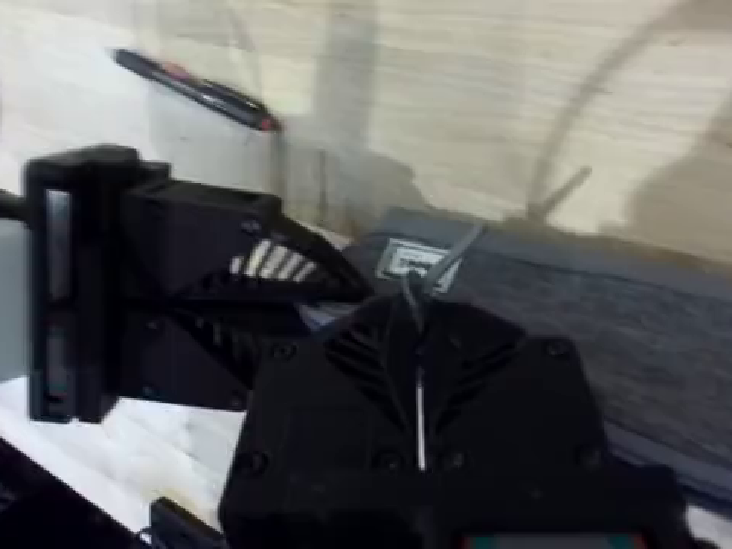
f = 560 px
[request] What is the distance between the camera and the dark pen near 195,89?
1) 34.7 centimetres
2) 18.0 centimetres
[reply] 1)
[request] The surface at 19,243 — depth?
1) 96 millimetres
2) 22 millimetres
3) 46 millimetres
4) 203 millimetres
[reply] 4)
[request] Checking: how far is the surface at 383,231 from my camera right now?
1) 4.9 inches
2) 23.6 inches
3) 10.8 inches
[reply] 3)
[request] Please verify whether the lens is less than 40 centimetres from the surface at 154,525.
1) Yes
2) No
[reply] 2)
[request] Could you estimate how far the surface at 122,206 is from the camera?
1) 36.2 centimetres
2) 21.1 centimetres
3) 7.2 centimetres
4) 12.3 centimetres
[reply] 2)
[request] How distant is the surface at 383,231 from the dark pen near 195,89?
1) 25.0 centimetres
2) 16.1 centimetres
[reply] 2)
